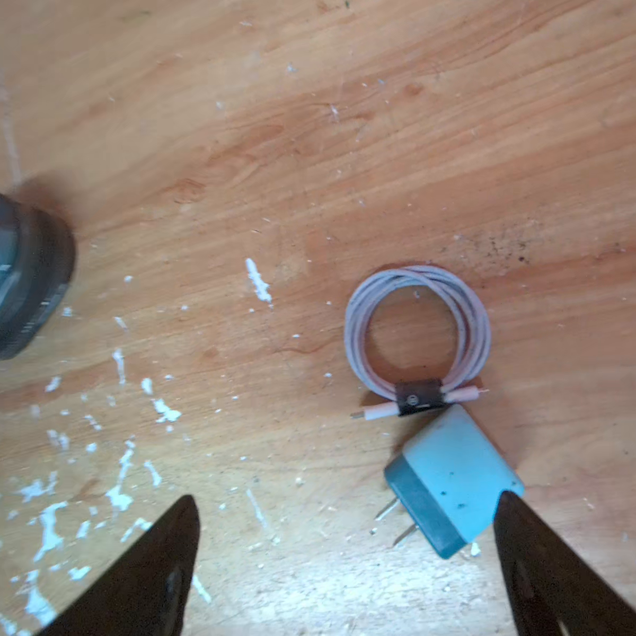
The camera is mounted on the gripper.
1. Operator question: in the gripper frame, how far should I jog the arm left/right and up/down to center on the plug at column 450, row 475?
41 mm right; 35 mm down
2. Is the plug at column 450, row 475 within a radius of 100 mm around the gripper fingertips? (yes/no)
Yes
